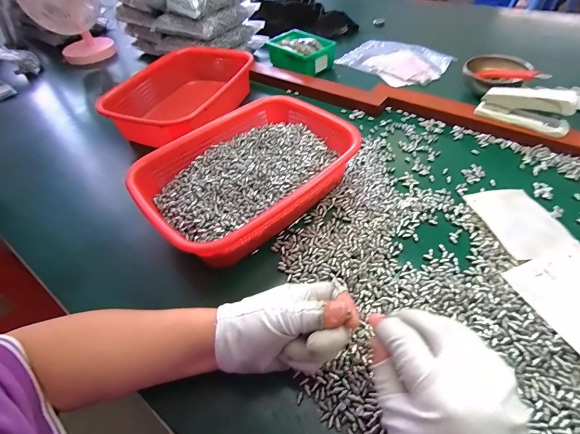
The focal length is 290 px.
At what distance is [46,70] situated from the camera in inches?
31.71

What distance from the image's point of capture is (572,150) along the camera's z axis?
43.3 centimetres

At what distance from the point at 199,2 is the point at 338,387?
74.5 cm

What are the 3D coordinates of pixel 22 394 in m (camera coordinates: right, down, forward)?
(-0.204, 0.136, 0.226)

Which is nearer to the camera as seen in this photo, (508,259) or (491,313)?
(491,313)

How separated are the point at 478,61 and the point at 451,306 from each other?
0.518 metres

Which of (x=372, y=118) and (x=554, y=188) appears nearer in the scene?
(x=554, y=188)

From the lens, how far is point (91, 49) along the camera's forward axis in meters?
0.851

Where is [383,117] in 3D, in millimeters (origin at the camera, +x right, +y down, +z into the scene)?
(178, -189, 554)

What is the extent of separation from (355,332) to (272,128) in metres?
0.333

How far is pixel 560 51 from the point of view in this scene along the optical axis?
4.807 feet

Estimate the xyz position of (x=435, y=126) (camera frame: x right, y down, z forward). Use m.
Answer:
(0.257, -0.160, 0.518)

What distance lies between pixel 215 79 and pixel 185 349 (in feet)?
2.222

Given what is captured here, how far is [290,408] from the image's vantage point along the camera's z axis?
0.867 feet

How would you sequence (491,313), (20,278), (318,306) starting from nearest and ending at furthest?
(318,306)
(491,313)
(20,278)

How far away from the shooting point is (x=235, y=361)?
0.233 meters

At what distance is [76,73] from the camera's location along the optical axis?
80.8cm

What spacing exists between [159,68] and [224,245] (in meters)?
0.525

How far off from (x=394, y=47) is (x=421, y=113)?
29.4 centimetres

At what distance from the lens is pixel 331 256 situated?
0.360m

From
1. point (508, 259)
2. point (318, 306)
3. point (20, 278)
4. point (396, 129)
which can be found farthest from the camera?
point (20, 278)

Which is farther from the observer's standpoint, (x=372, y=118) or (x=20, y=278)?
(x=20, y=278)

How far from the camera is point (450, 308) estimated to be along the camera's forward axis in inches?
11.92
